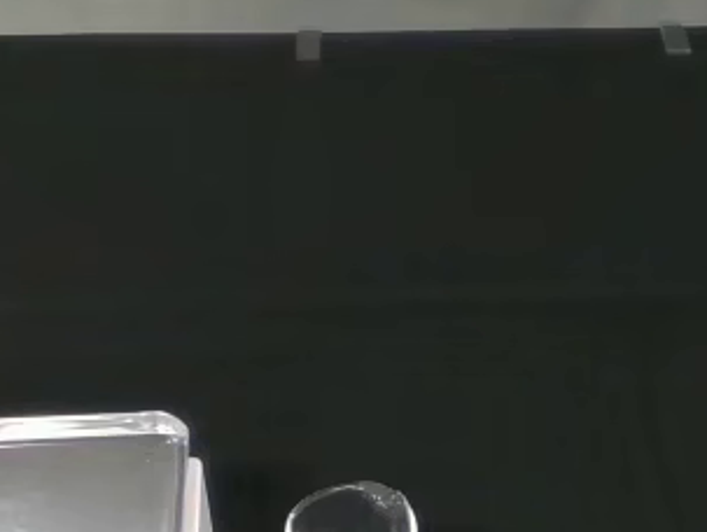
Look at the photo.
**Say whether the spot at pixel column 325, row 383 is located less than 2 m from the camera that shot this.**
yes

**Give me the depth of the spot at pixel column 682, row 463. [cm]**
69.6

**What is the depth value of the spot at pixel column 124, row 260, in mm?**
844

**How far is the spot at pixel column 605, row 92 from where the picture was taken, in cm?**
99.1

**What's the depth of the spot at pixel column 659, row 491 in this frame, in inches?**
26.8

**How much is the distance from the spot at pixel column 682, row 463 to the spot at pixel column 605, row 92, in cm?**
36.7

